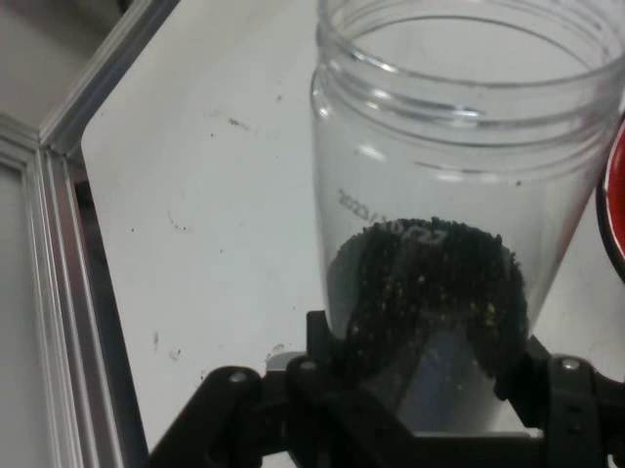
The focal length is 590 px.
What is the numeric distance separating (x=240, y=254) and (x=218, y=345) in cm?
7.8

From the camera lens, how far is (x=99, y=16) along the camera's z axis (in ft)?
6.72

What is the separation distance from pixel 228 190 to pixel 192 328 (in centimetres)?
13.0

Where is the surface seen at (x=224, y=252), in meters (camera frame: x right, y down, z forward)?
(-0.078, 0.016, 0.522)

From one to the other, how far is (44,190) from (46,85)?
1.796 feet

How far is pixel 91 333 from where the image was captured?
0.77m

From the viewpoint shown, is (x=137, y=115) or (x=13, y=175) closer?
(x=137, y=115)

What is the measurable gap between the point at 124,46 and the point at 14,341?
50.3cm

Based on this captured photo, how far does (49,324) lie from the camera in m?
0.76

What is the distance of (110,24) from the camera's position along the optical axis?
6.821 feet

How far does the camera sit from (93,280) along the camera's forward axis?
2.821 ft

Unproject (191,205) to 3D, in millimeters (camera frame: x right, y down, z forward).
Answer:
(-119, -28, 582)

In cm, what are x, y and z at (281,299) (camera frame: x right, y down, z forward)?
(-2.4, 5.1, 45.3)

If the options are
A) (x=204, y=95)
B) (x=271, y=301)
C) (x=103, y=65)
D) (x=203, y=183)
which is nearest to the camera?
(x=271, y=301)

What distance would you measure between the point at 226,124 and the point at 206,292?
17.7 cm

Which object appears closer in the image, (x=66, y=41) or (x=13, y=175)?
(x=13, y=175)

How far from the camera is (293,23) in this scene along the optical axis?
574 millimetres

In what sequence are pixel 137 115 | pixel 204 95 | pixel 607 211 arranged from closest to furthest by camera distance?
pixel 607 211 < pixel 204 95 < pixel 137 115

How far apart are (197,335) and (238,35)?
329 mm

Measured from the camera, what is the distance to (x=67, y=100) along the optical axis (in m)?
1.01

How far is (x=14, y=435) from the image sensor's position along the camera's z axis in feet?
2.10

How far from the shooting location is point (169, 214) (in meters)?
0.60

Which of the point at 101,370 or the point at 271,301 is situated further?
the point at 101,370
